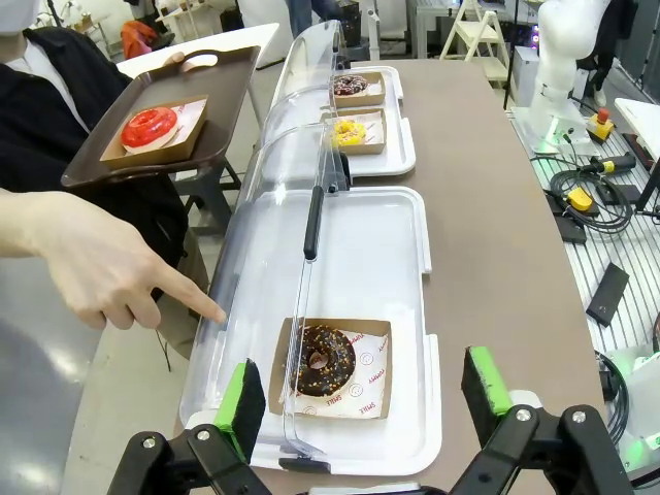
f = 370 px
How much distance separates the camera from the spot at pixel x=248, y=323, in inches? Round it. Roughly 21 in.
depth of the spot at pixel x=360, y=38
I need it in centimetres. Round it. Roughly 241 cm.
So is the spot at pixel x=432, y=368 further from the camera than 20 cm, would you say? Yes.
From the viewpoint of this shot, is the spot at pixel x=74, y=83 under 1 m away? Yes.
